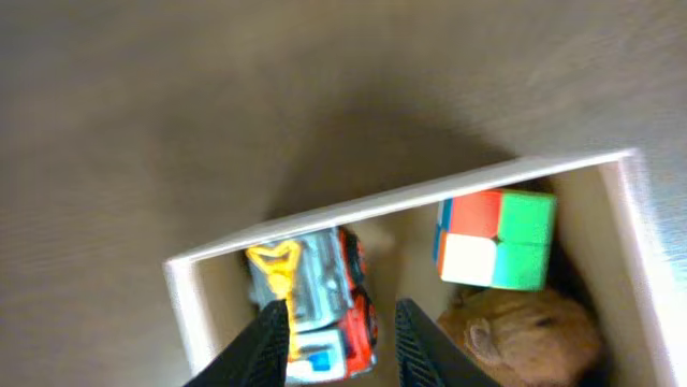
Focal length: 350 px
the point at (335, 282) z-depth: 19.5 cm
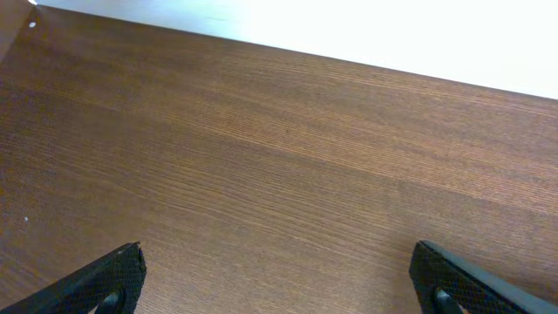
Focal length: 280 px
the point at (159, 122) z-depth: 40.0 cm
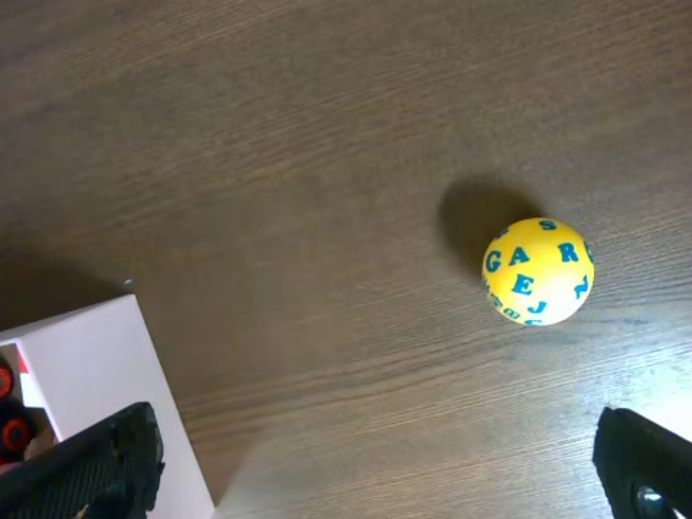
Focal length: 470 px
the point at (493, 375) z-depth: 33.1 cm
